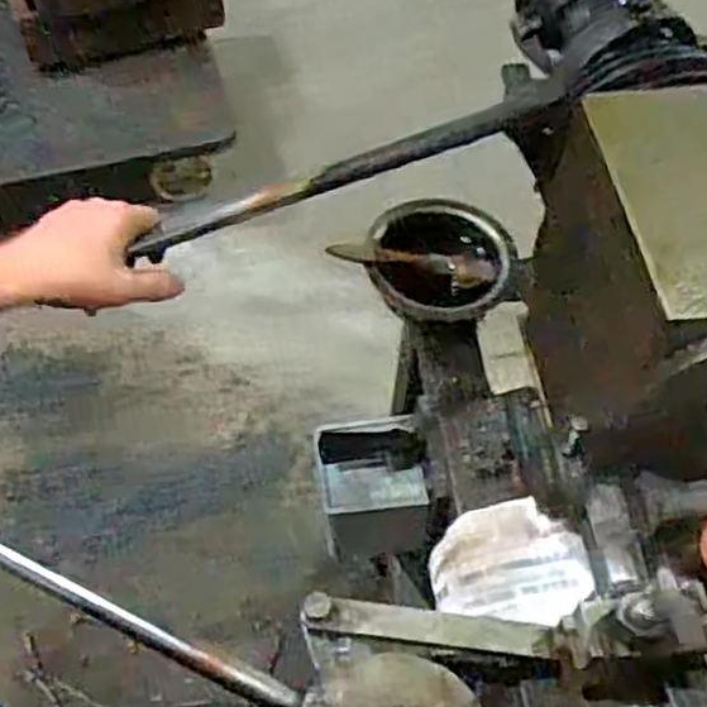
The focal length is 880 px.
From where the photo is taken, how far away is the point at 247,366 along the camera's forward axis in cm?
168.1

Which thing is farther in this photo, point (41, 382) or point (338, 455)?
point (41, 382)

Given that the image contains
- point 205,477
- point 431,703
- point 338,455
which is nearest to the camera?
point 431,703

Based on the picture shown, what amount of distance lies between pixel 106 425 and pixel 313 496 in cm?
40.5

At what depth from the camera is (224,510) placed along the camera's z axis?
58.82 inches

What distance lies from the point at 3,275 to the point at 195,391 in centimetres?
114.8

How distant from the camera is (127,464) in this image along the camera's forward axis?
1.56m

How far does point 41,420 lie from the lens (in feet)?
5.21

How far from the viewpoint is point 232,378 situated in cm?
166.4

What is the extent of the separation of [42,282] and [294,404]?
1.11m

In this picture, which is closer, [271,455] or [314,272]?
[271,455]

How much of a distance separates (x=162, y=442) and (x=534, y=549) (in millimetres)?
1040

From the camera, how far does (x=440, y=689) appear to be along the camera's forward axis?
0.46 m

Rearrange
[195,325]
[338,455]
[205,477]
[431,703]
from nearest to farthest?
[431,703] < [338,455] < [205,477] < [195,325]

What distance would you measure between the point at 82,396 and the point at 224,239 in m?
0.46

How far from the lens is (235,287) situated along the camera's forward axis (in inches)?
71.19

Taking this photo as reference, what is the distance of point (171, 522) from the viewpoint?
147.3 centimetres

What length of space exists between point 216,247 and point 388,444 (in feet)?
3.79

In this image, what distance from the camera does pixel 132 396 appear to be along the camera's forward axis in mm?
1646

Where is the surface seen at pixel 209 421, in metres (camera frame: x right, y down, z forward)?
(-0.267, 0.126, 1.614)

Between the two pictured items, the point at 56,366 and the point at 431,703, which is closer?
the point at 431,703

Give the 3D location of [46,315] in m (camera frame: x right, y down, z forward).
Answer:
(-0.609, -0.075, 1.710)

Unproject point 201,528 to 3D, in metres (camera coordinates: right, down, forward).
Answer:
(-0.252, 0.289, 1.448)
